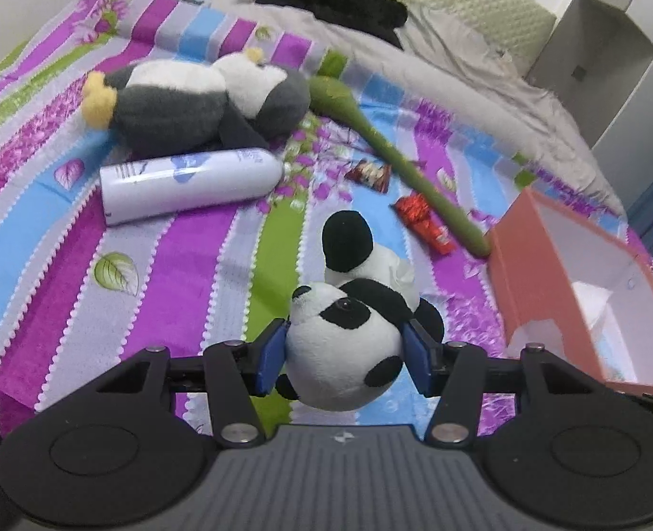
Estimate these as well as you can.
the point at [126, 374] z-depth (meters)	0.082
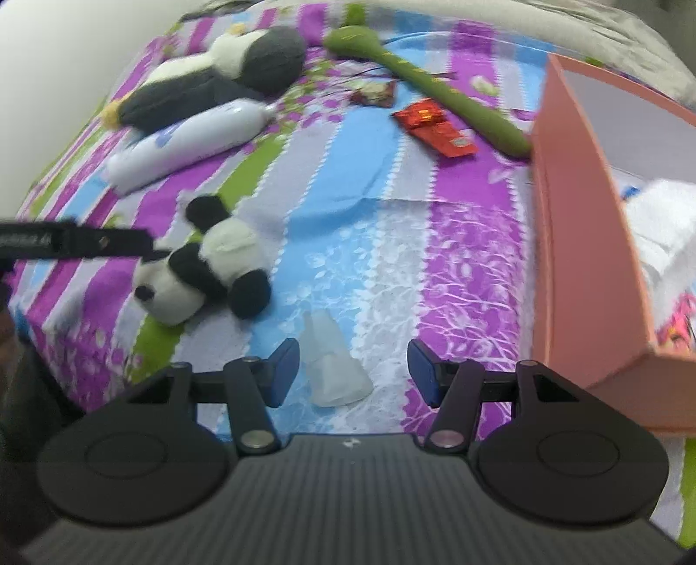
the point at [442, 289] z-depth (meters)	0.223
